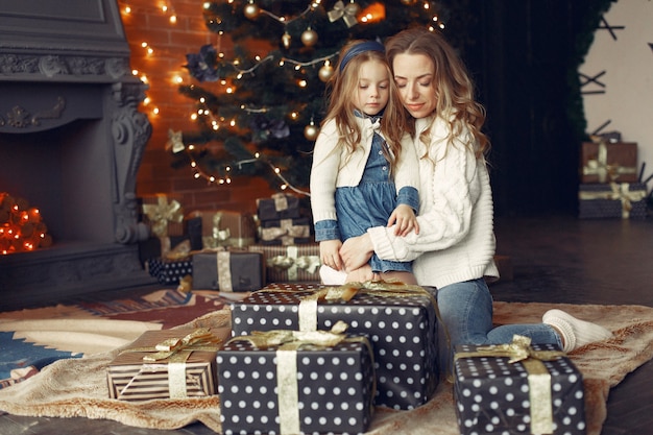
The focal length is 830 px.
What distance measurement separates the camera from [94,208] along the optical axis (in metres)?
4.58

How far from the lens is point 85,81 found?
4223mm

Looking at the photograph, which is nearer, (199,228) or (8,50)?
(8,50)

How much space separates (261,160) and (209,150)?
60 centimetres

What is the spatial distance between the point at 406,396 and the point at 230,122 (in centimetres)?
279

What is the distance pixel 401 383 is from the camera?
2.28m

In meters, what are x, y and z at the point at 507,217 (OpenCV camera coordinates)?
(1.48, 0.00, 6.79)

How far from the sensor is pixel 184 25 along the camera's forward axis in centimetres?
517

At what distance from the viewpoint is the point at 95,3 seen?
427 cm

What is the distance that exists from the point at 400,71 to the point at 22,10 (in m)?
2.17

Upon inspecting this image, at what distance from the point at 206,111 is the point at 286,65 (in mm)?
640

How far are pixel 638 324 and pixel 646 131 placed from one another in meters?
4.07

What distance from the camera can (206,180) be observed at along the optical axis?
210 inches

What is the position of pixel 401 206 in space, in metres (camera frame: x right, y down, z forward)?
(0.24, -0.04, 2.66)

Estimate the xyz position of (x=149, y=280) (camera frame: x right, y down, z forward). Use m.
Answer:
(-0.97, 0.34, 4.55)

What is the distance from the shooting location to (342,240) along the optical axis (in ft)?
9.36

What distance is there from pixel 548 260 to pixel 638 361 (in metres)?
2.12

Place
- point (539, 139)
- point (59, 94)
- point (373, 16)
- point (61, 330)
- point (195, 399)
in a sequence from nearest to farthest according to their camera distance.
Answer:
point (195, 399) < point (61, 330) < point (59, 94) < point (373, 16) < point (539, 139)

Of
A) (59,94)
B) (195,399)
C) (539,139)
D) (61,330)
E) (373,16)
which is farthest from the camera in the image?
(539,139)

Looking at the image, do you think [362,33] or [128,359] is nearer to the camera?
[128,359]

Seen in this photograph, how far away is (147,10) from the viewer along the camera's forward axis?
4.94m

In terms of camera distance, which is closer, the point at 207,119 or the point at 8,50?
the point at 8,50

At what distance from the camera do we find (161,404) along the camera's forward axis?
240 centimetres
